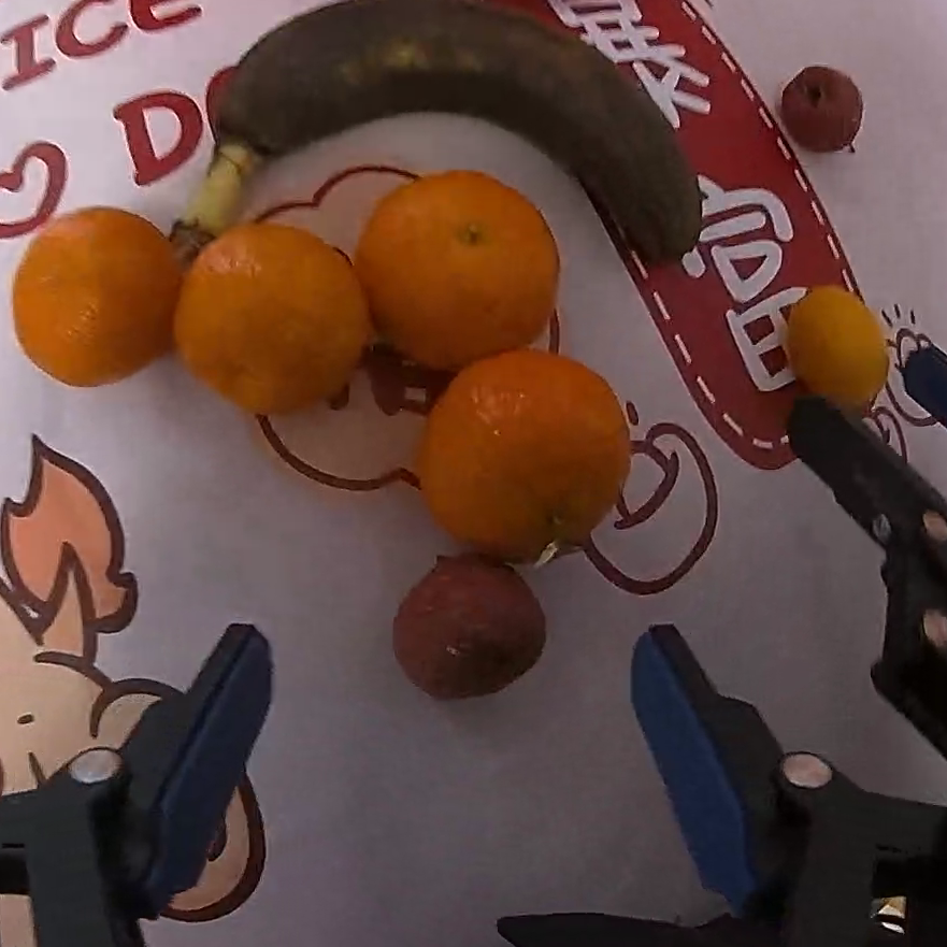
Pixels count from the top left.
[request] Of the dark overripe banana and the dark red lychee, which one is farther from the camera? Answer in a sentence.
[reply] Comparing the dark overripe banana and the dark red lychee, the more distant object is the dark overripe banana.
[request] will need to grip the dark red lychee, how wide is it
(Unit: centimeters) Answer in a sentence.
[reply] The breadth of the dark red lychee is about 3.1 cm.
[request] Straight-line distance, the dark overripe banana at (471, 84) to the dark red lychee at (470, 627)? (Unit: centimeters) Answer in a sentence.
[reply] The Euclidean distance from the dark overripe banana to the dark red lychee measures 13.3 cm.
